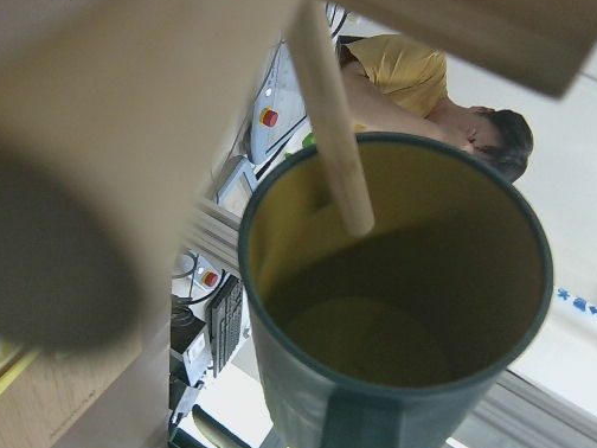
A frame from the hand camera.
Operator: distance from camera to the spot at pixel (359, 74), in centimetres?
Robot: about 127.0 centimetres
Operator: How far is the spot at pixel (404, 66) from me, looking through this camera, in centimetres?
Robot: about 132.2 centimetres
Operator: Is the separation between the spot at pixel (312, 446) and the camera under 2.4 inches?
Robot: no
